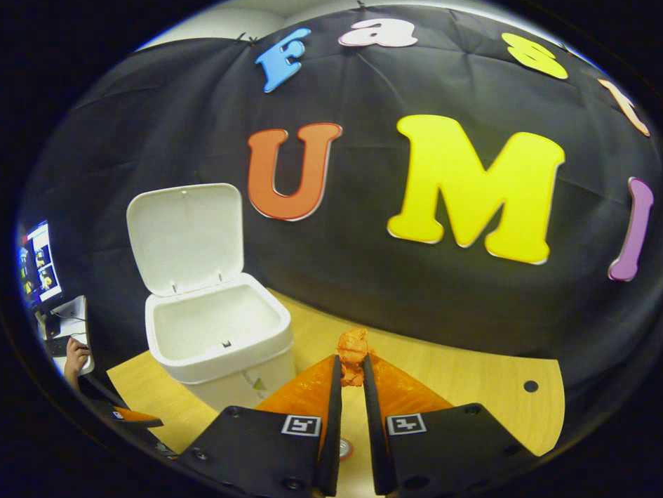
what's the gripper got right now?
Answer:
It has a crumpled orange wad at its fingertips.
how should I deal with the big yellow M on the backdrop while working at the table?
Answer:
Leave it alone and keep the arm clear.
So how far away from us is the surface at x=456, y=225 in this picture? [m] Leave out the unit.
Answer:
0.391
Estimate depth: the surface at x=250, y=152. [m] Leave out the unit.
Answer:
0.624
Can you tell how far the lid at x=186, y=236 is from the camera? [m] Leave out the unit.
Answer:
0.316
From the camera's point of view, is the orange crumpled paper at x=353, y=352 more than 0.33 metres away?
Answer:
no
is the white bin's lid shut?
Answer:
No, the lid is standing open.
